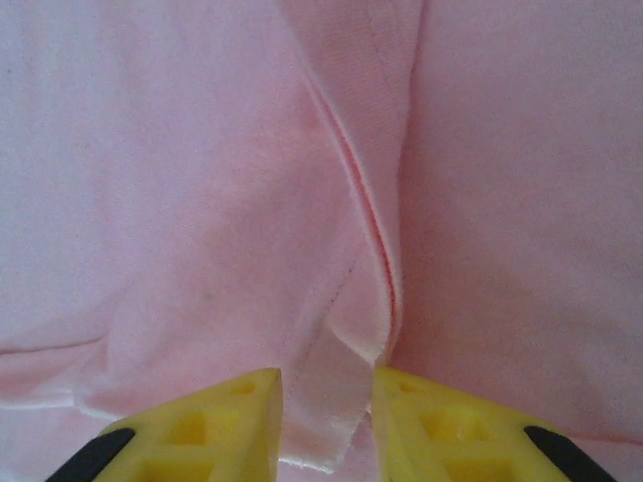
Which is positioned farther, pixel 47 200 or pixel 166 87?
pixel 47 200

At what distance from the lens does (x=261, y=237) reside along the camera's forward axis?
9.9cm

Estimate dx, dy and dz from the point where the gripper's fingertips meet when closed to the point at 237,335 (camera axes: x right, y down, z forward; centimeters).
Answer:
(-2.5, -0.8, 1.4)

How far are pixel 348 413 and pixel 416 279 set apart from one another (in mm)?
38

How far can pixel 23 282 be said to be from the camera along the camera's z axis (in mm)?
160

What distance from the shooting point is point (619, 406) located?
0.085 m

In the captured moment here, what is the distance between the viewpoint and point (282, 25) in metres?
0.083

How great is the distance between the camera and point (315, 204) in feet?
0.302

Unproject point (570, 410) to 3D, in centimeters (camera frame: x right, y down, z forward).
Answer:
(5.6, 4.0, 9.0)

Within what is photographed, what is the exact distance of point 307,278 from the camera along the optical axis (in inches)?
3.80

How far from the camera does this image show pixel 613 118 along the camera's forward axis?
0.071m

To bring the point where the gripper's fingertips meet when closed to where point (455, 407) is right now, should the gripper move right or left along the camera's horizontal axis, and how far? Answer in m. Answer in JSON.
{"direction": "right", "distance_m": 0.023}

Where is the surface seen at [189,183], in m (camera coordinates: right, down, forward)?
(-0.039, -0.016, 0.112)

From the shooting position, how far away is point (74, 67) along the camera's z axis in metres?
0.117

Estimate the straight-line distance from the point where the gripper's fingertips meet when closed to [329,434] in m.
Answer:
0.017

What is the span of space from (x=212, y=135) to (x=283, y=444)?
0.275ft

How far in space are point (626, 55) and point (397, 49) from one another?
0.040 m

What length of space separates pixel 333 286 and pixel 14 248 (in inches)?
5.51

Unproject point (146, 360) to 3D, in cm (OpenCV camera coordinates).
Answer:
(-5.7, 3.9, 12.4)

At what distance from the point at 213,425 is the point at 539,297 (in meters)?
0.072

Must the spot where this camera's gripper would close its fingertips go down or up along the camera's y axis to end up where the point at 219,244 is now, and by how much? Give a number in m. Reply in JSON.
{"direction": "up", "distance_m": 0.033}

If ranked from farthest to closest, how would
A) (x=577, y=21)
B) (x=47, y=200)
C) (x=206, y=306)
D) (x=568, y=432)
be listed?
(x=47, y=200) → (x=206, y=306) → (x=568, y=432) → (x=577, y=21)

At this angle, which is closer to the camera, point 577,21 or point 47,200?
point 577,21

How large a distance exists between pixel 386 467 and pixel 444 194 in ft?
0.189

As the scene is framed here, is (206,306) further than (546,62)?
Yes

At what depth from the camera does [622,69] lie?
69 mm

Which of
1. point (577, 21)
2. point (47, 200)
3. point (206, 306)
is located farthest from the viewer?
point (47, 200)
